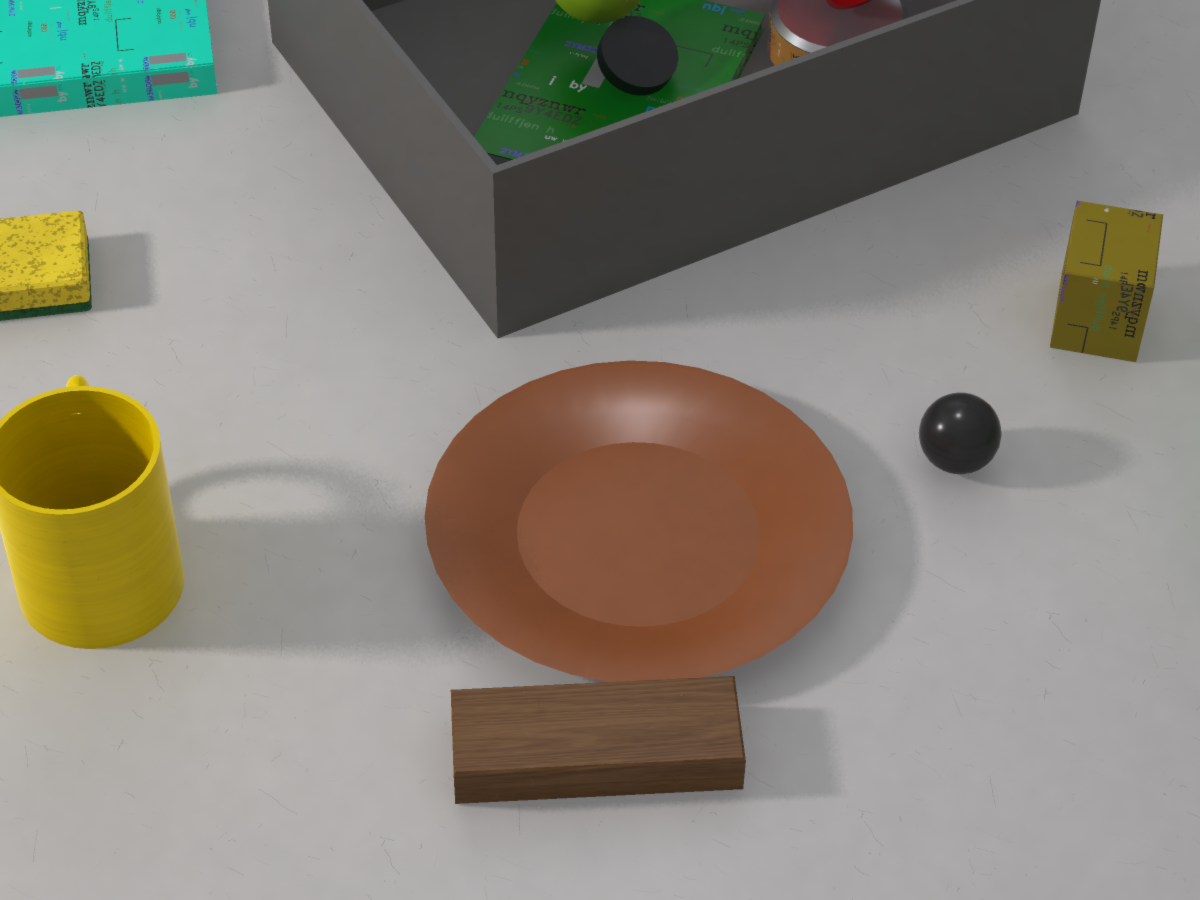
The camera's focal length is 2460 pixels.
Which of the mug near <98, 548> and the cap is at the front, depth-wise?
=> the mug
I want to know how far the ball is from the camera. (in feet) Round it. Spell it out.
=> four feet
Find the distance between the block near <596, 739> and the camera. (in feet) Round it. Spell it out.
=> four feet
